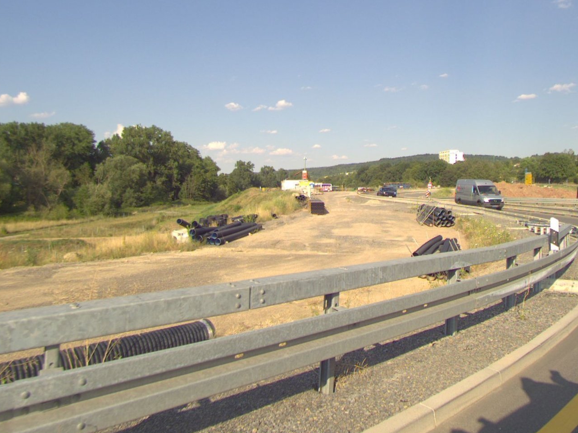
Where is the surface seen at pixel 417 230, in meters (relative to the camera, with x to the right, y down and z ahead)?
(7.72, 0.81, 26.68)

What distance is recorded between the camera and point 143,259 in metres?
17.6

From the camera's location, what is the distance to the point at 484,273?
10.3 meters

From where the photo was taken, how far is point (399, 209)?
41065 mm

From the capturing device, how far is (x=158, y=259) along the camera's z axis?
58.3 feet

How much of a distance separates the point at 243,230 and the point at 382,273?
13.2 m

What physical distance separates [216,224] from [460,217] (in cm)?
1555

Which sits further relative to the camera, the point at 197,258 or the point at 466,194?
the point at 466,194

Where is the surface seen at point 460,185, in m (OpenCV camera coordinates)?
(16.16, -2.80, 41.46)

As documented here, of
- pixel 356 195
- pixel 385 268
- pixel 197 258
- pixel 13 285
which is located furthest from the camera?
pixel 356 195

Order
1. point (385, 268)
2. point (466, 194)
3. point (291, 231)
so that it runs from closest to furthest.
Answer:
point (385, 268), point (291, 231), point (466, 194)

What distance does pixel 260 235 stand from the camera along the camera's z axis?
25500 millimetres

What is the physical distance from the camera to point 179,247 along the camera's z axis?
2275 cm

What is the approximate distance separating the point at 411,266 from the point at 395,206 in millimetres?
29502

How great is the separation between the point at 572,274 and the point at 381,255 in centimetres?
930

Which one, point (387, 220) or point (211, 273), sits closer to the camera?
point (211, 273)

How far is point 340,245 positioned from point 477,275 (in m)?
11.3

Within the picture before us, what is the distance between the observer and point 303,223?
30.9m

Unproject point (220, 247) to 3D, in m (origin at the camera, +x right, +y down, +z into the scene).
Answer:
(-3.30, 1.45, 22.08)

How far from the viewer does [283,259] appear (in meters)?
17.5

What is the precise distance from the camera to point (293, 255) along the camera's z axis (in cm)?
1843

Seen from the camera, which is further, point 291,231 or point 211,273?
point 291,231

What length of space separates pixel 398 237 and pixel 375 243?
259 cm
